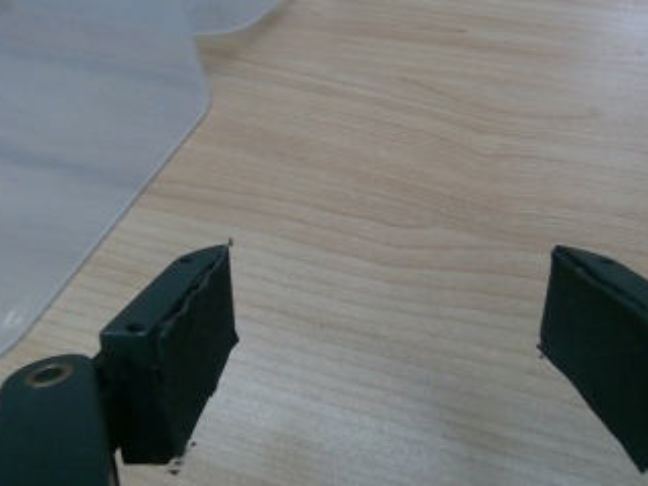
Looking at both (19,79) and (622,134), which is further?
(19,79)

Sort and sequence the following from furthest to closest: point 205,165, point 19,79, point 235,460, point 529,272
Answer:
point 19,79 → point 205,165 → point 529,272 → point 235,460

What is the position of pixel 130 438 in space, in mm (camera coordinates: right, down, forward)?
(-30, 31, 70)

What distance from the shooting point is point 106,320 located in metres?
0.156

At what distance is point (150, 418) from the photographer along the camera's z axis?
0.069 meters

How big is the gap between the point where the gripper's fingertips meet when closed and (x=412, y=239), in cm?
5.9

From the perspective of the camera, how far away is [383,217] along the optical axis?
17.5 cm

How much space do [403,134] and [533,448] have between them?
0.455 ft

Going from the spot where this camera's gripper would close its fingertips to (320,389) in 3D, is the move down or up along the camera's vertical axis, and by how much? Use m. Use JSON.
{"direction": "down", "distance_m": 0.039}

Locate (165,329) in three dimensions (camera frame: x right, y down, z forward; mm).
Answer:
(-24, 13, 69)

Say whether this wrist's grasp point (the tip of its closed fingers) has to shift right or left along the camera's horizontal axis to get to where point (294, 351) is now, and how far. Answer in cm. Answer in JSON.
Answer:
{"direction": "left", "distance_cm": 2.5}

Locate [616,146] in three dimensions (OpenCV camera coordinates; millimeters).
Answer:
(132, -43, 190)

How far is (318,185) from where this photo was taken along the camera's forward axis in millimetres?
188

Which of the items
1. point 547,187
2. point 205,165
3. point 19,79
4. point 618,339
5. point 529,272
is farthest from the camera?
point 19,79

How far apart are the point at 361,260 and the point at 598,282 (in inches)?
3.69

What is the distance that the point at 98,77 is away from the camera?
0.249 metres

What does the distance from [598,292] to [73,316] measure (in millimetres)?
160

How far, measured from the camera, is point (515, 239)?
0.164 meters

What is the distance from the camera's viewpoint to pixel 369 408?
0.431ft

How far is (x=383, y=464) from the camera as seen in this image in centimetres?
12.2

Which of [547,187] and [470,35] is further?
[470,35]

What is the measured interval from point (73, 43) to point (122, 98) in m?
0.075

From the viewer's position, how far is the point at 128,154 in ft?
0.683

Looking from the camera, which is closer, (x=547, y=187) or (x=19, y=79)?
(x=547, y=187)

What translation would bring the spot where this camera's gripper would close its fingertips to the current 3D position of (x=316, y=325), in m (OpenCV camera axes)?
(-0.018, 0.021, 0.037)

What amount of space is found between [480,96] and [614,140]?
0.065 meters

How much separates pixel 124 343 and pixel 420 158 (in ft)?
0.510
